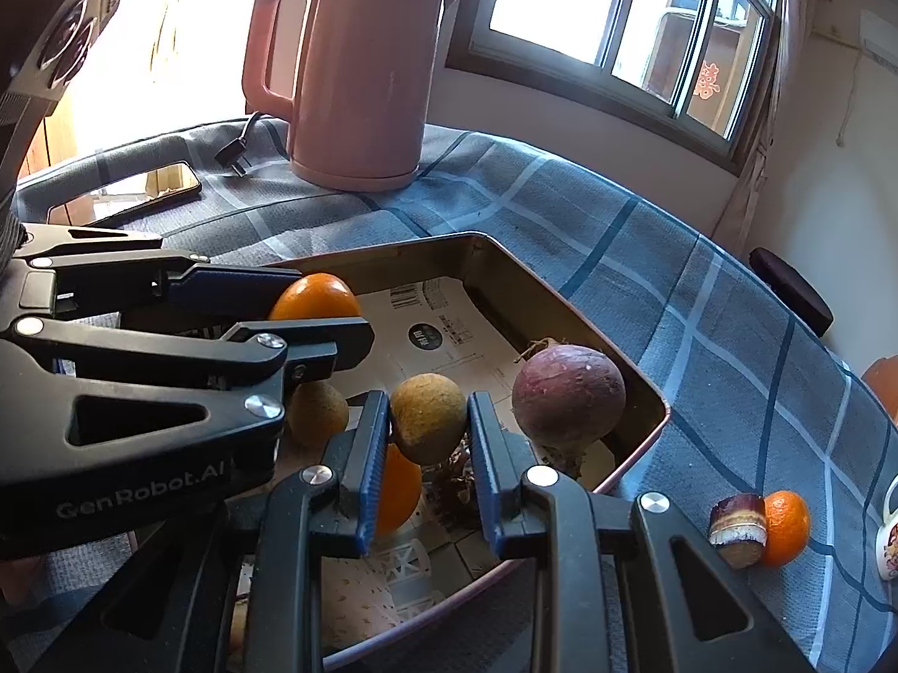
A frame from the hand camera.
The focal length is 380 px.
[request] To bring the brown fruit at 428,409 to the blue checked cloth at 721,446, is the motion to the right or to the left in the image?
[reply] right
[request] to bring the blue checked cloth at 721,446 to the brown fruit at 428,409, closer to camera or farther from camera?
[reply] closer
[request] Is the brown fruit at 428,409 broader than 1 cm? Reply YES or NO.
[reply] YES
